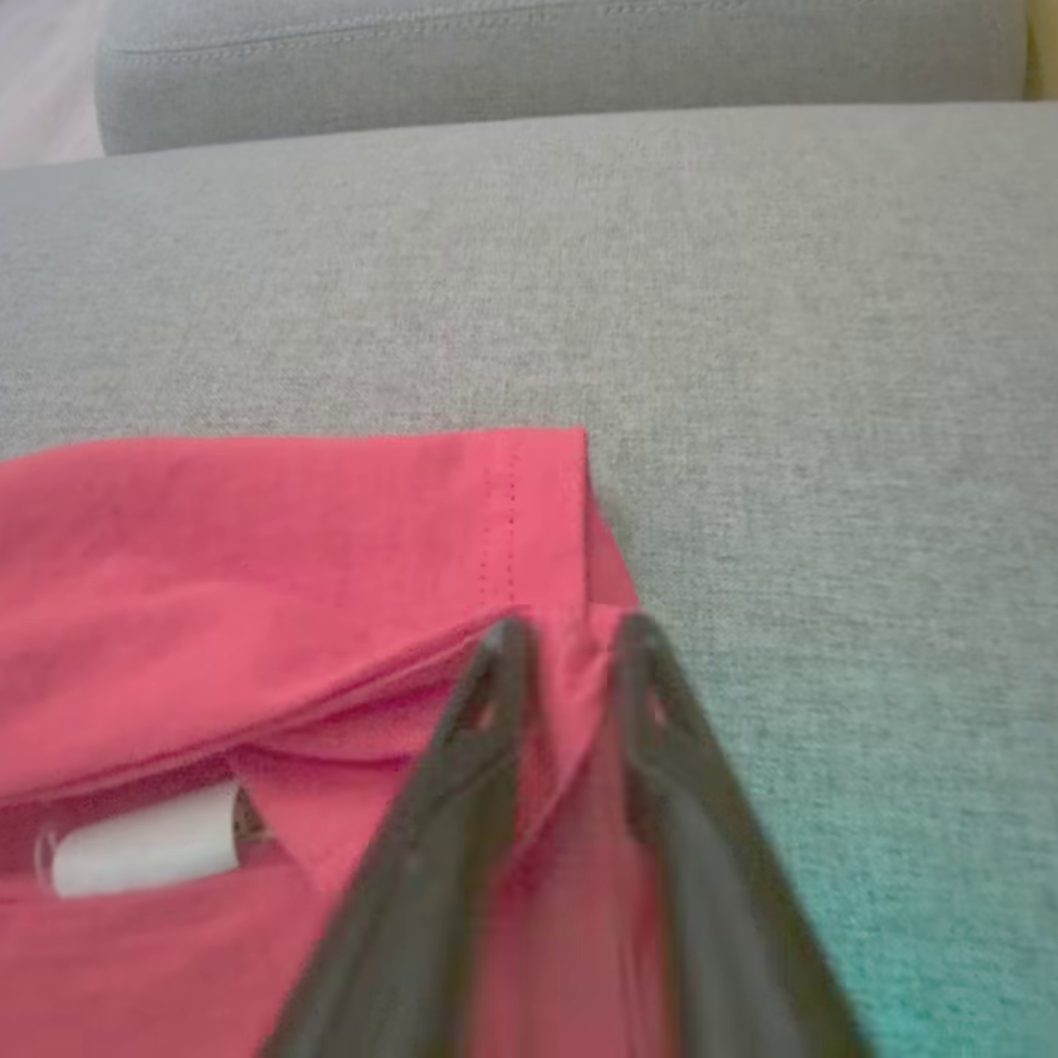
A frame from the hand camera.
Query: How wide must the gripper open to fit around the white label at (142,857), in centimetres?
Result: Around 1.2 centimetres, I'd say.
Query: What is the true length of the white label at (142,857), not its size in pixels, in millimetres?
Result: around 30 millimetres
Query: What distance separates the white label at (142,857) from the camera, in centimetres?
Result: The white label at (142,857) sits about 10.2 centimetres away.
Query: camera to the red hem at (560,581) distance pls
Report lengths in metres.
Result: 0.116 metres or so.
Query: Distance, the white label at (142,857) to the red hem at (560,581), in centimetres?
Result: roughly 7.2 centimetres
